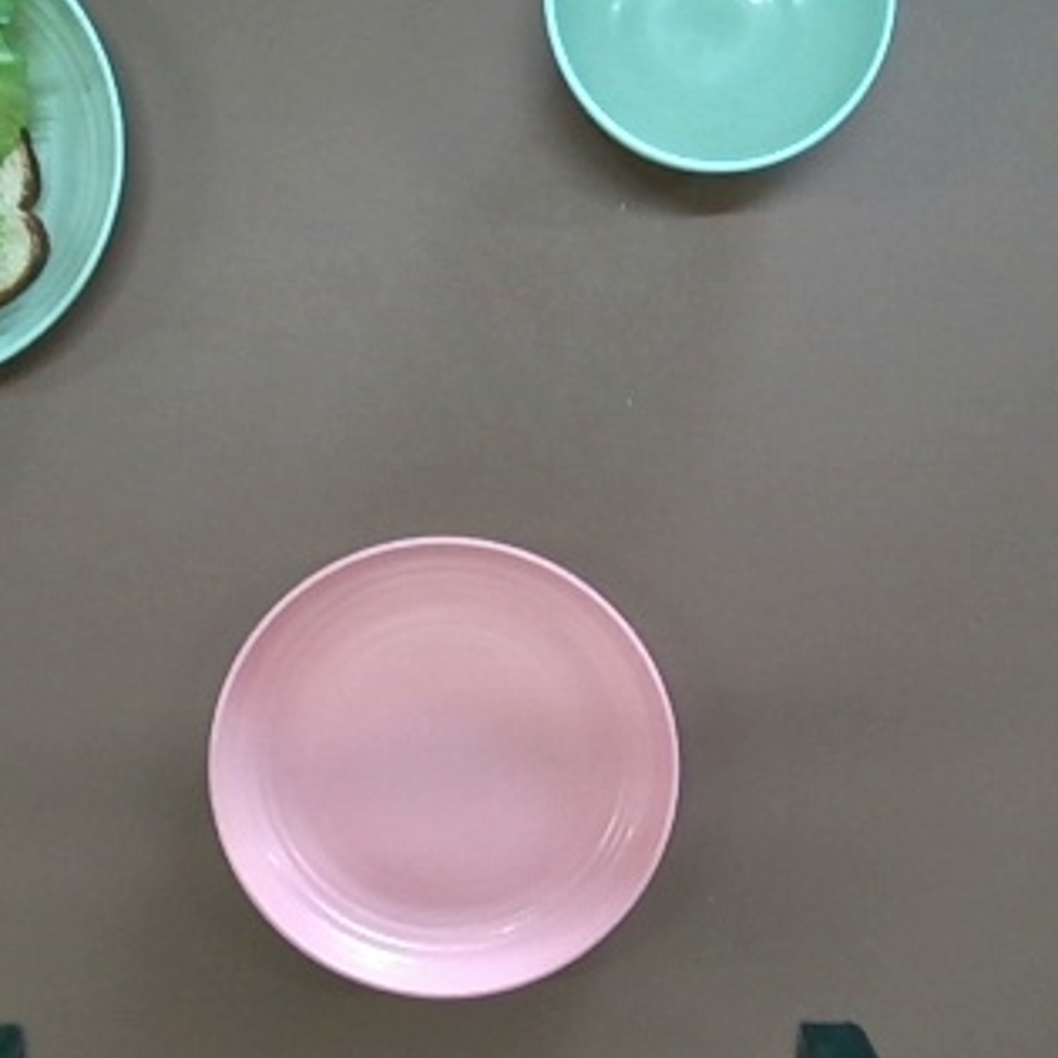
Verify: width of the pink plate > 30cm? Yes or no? no
